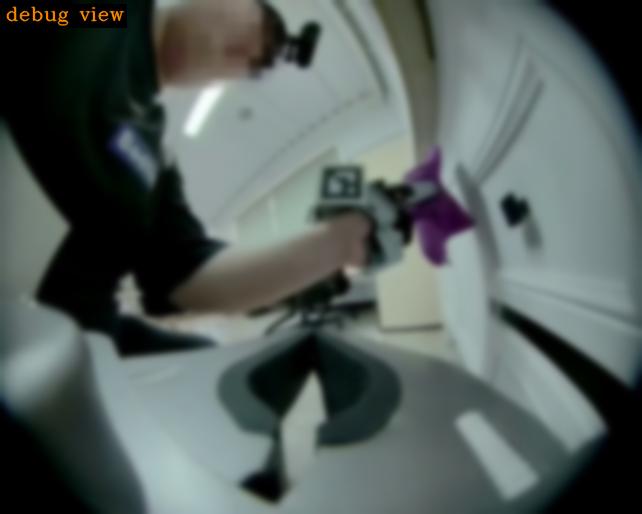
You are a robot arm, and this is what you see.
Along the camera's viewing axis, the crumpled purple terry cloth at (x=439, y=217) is 20.4 cm out.
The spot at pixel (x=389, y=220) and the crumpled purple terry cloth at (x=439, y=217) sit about 10.9 cm from each other.
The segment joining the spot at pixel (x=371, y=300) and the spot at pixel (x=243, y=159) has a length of 334.6 cm.
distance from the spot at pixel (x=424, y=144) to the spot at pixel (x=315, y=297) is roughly 109.3 cm
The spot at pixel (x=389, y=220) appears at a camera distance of 18.0 cm.
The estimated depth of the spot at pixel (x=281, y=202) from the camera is 303.3 cm.
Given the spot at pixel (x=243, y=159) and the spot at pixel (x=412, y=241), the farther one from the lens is the spot at pixel (x=243, y=159).
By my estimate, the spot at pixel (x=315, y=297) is 113.9 cm from the camera.
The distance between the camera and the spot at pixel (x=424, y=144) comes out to 24.5 cm.
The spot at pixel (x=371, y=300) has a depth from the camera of 182.5 cm.
